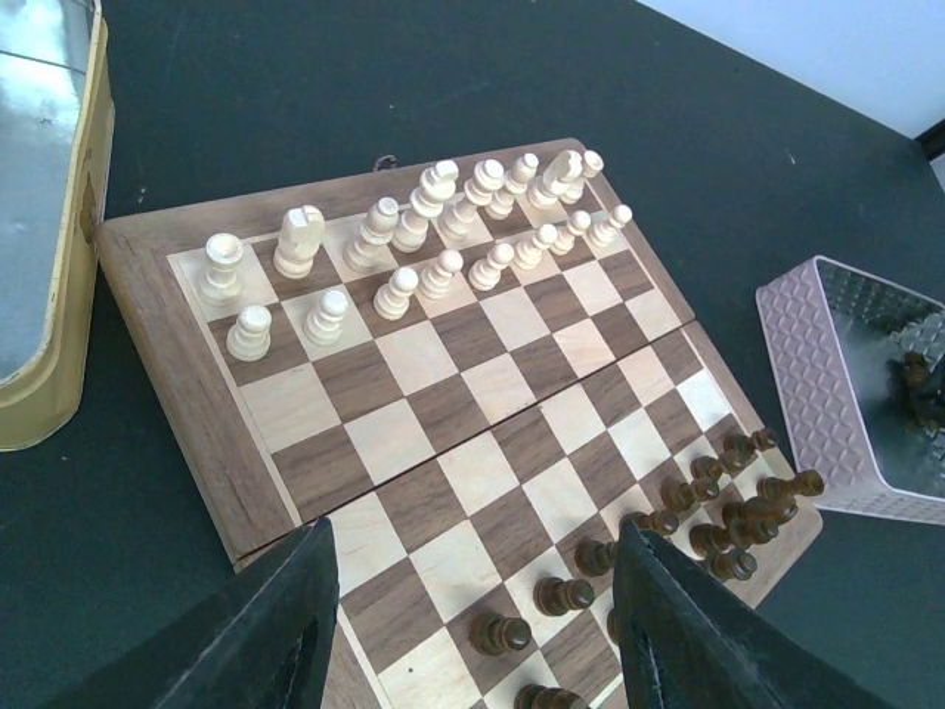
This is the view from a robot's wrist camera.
Find the offset of the dark pawn at [496, 634] from the fingertip point, expressed in the gripper frame. (Unit: inches)
=> 0.3 to the right, then 4.3 down, then 2.9 forward
What advance is still needed to bring the fingertips level with the board at [454, 539] (inches)?
=> 4.3
Left/right offset of the board at [454, 539] with respect to the end effector (inches)?
=> 0.4 to the left
